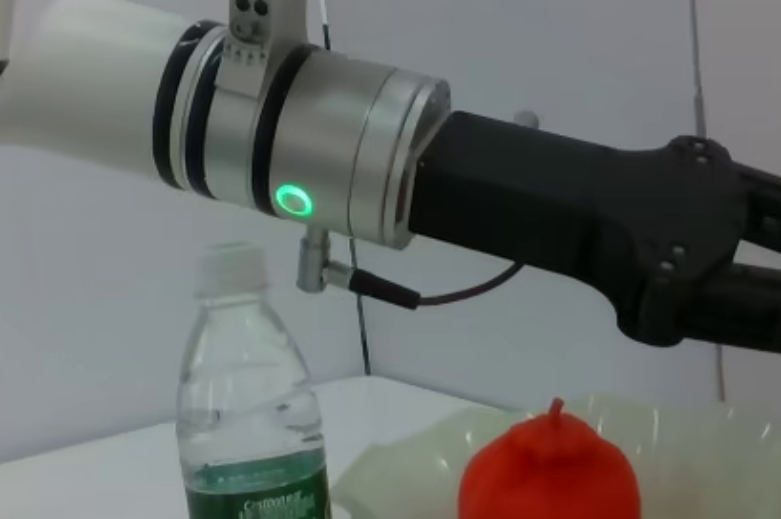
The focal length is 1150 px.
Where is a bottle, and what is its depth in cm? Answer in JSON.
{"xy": [251, 439], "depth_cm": 46.3}
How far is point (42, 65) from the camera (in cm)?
39.7
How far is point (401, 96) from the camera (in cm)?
38.1
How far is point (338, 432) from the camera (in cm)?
82.9
